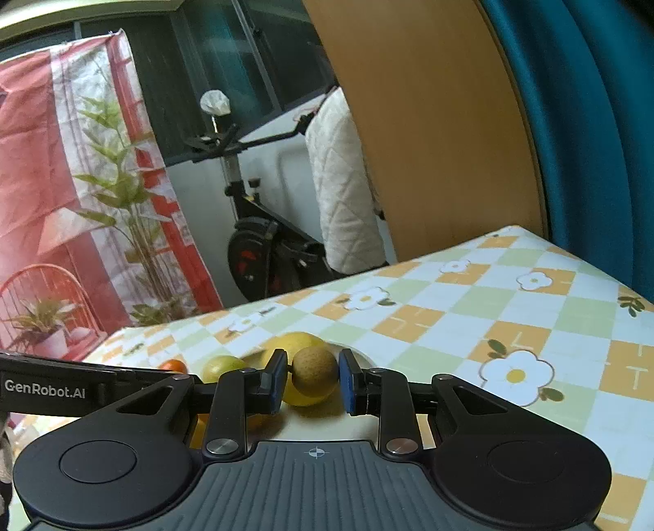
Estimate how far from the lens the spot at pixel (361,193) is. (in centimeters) Measured from the camera, the spot at pixel (361,193) is 73.0 cm away.
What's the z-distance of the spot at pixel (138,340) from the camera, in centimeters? In this image, the depth of the spot at pixel (138,340) is roughly 52.9 cm.
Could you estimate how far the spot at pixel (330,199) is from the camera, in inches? The spot at pixel (330,199) lies at roughly 30.1 in from the camera.
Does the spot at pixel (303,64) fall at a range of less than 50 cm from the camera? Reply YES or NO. NO
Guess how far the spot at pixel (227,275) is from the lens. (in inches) The distance from the camera to the spot at pixel (227,275) is 64.4 in.
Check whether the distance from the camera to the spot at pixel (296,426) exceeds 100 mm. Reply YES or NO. YES
